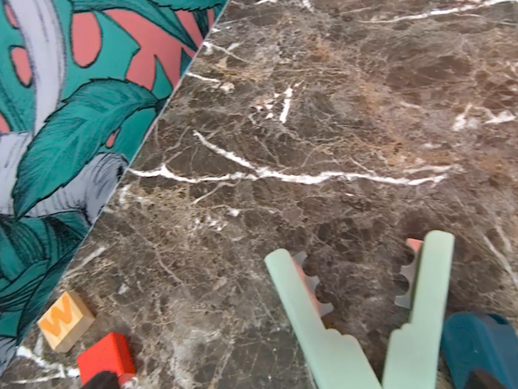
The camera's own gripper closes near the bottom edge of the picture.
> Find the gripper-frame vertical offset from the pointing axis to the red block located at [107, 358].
119 mm down.
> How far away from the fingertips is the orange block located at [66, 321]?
241 mm.
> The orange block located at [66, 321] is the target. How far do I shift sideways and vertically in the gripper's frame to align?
166 mm left, 115 mm down.
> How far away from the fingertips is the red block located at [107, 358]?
202 mm.
